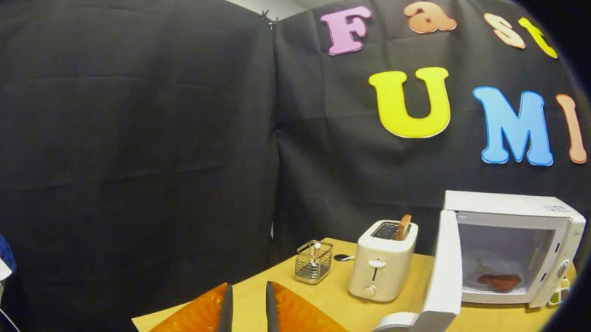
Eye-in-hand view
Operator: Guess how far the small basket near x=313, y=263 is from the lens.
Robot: 556mm
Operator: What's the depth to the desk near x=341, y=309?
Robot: 423mm
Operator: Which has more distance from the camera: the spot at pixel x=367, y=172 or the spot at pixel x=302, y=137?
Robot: The spot at pixel x=302, y=137
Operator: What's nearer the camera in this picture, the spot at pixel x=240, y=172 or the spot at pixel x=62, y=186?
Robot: The spot at pixel x=62, y=186
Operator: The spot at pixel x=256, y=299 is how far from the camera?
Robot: 466mm
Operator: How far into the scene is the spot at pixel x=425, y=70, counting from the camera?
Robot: 746mm
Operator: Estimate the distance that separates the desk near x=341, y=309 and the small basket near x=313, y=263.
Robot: 162mm
